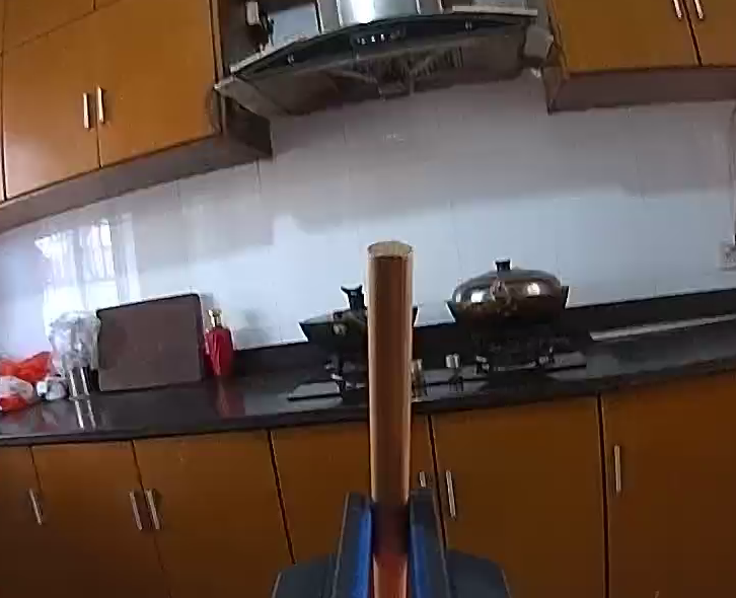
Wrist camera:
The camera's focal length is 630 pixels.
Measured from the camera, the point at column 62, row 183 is 5.9 feet away.
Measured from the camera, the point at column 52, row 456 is 5.2 feet away.
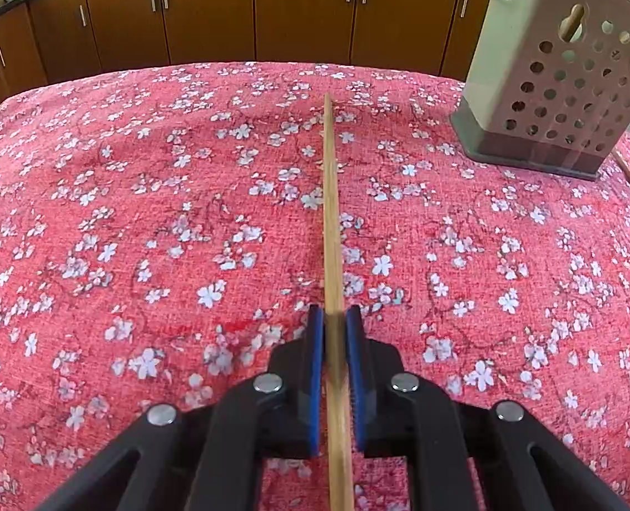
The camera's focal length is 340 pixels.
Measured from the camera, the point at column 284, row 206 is 0.5 feet away.
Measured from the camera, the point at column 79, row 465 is 0.3 feet away.
